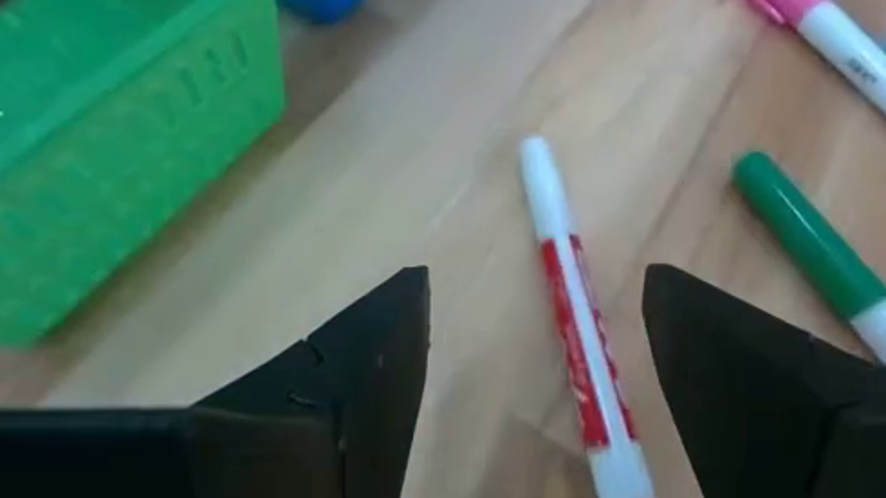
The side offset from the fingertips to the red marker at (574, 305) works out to 9 millimeters right.
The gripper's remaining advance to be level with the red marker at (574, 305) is 19 millimeters.
